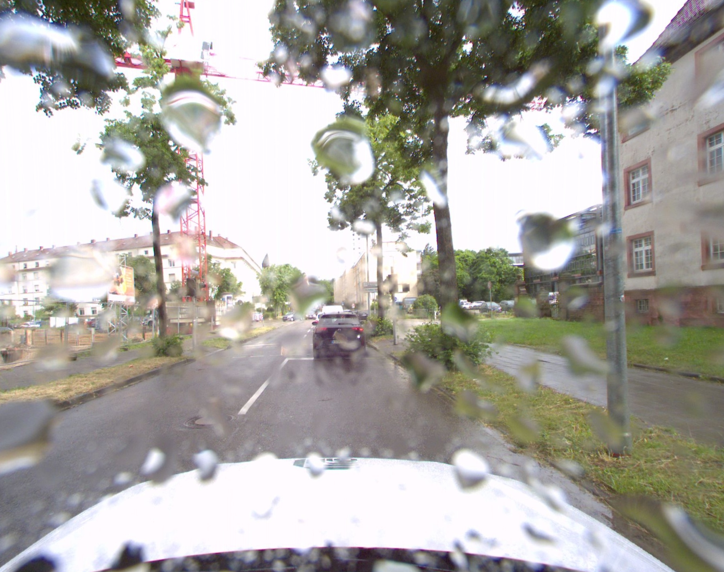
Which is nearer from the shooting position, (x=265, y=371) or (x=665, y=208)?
(x=265, y=371)

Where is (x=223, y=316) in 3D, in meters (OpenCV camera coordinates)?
(-14.84, 3.18, 39.80)

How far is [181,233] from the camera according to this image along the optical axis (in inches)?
1503

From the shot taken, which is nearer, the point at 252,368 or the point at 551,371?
the point at 551,371

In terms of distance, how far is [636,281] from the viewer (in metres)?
20.6

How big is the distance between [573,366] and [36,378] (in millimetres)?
12460

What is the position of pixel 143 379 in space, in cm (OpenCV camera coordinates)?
(-567, 238, 935)

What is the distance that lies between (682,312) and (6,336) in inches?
2733

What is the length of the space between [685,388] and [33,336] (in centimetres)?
6960

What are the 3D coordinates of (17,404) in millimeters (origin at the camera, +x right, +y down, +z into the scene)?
(-5828, 1960, 5856)

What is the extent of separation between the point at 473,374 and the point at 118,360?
11.1 metres

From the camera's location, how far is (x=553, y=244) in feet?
277

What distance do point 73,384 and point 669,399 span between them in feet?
34.6

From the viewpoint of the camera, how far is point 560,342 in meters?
12.5

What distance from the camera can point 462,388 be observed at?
7.04 metres

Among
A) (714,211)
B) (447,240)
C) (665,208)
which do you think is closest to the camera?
(447,240)

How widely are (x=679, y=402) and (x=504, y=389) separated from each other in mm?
2168

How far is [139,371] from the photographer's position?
9.68 m

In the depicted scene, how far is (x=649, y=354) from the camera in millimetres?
9421

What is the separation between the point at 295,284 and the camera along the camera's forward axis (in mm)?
76761

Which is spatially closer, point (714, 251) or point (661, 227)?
point (714, 251)

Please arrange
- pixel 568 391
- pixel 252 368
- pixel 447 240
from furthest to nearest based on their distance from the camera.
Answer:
pixel 252 368 → pixel 447 240 → pixel 568 391

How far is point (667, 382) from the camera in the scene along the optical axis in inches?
280
